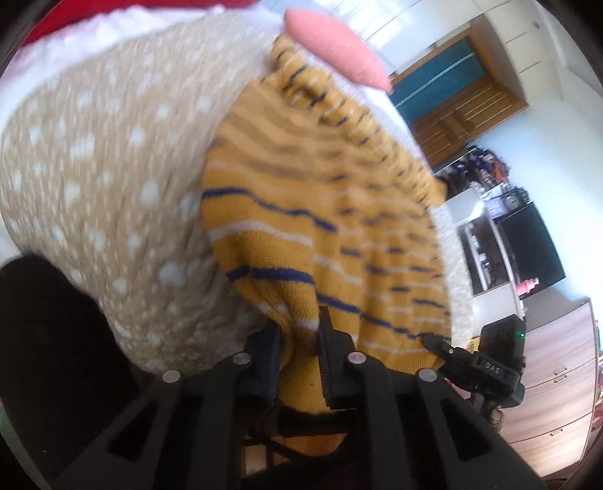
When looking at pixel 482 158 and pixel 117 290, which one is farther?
pixel 482 158

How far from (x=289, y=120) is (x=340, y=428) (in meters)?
0.511

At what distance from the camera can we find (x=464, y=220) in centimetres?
148.6

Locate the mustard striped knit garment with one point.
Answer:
(301, 210)

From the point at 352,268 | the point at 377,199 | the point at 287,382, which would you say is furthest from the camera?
the point at 377,199

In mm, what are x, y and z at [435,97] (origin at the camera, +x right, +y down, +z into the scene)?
(1978, -2230, 2333)

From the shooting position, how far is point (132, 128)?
9.9cm

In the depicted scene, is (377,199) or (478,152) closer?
(377,199)

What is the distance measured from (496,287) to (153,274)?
185.6 cm

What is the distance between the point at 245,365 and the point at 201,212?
0.084 meters

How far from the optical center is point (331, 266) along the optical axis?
0.141 metres

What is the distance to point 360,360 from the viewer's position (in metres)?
0.073

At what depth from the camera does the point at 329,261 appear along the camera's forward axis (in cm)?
14.3

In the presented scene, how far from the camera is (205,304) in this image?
0.369 feet

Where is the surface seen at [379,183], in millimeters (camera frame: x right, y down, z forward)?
(99, -84, 261)

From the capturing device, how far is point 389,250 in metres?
0.213

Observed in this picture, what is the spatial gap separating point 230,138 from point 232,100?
0.242 feet

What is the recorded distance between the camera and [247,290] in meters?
0.098
